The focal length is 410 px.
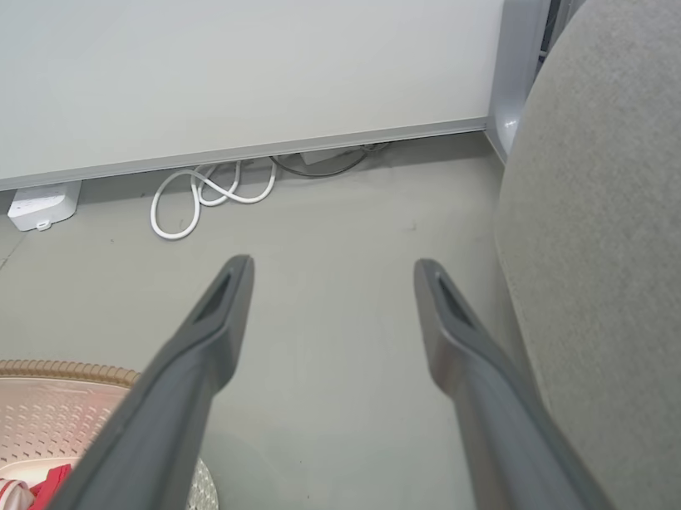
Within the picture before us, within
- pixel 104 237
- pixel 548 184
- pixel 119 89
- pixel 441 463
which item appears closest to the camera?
pixel 548 184

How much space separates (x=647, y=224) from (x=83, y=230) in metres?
0.694

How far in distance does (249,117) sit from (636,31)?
0.451 metres

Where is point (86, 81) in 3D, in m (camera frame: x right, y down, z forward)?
(-0.315, -0.216, 0.492)

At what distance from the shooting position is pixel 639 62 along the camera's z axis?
0.550ft

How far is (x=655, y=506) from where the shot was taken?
0.143 metres

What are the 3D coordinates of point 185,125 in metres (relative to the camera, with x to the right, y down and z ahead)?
(-0.209, -0.176, 0.544)

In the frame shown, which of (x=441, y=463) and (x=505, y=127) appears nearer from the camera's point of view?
(x=441, y=463)

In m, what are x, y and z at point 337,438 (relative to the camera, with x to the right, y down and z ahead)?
(-0.003, 0.169, 0.375)

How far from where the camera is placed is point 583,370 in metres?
0.197

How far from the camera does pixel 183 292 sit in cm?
51.3

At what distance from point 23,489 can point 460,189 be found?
0.580m

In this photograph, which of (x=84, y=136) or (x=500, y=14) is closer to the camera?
(x=500, y=14)

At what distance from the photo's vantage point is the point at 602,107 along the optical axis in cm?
18.5

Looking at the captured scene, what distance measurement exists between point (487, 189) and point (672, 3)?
41.8 centimetres

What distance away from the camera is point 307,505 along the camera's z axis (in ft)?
1.123

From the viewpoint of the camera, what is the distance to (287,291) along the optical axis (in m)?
0.496

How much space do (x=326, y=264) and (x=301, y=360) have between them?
0.132 metres

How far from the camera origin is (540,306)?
251 millimetres

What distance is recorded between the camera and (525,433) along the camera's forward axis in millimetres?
62

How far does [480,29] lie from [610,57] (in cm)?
32.8

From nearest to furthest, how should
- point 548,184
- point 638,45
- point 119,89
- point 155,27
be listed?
point 638,45 → point 548,184 → point 155,27 → point 119,89

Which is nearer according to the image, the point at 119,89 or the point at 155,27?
the point at 155,27
